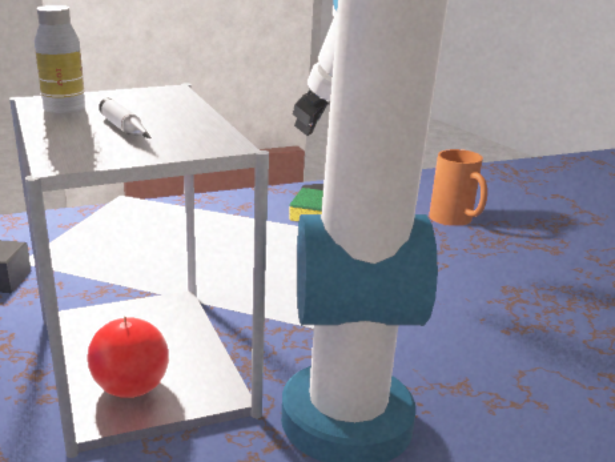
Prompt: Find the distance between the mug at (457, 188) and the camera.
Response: It's 114.0 cm away.

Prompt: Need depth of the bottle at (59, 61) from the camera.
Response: That's 66.5 cm.

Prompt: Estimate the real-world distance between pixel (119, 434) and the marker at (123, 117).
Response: roughly 29.8 cm

